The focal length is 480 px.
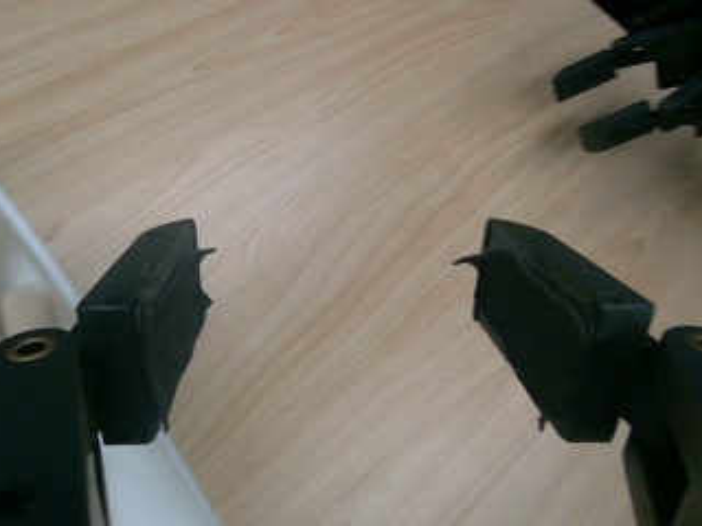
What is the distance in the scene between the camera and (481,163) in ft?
1.214

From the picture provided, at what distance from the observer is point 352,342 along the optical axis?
0.289 meters

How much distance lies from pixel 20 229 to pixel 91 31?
0.538ft

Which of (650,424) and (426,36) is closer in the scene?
(650,424)

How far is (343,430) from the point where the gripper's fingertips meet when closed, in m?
0.188

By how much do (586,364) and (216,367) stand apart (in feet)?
0.723

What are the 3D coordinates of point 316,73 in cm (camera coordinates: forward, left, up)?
(36.3, 2.7, 14.5)

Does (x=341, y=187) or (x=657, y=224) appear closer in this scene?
(x=341, y=187)

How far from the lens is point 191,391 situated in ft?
0.832

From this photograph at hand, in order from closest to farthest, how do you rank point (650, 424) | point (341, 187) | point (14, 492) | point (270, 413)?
point (14, 492) → point (650, 424) → point (270, 413) → point (341, 187)

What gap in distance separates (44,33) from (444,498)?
398 millimetres

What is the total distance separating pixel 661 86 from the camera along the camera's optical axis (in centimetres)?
36.6

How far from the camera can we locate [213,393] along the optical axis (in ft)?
0.840

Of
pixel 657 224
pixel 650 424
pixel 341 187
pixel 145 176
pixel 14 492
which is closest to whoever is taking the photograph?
pixel 14 492

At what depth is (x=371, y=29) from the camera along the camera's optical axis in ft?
1.298

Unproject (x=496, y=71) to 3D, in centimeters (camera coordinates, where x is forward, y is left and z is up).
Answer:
(41.5, -12.3, 16.3)

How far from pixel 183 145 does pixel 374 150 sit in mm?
134

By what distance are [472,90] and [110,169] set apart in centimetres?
28.5

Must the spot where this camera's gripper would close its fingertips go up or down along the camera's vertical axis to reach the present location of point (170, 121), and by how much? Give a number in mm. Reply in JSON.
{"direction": "up", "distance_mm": 92}

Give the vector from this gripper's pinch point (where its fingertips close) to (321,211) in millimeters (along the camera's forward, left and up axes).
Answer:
(210, 15, 30)

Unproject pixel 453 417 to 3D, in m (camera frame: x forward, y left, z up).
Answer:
(0.288, -0.060, -0.092)

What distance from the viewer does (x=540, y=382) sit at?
87mm

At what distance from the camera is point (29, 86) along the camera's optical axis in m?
0.296

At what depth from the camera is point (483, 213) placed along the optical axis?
1.152 ft

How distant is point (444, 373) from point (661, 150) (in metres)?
0.293

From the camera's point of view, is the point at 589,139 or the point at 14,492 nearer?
the point at 14,492

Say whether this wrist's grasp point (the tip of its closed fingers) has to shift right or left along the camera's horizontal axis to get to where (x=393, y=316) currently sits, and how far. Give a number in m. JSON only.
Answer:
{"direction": "right", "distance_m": 0.031}
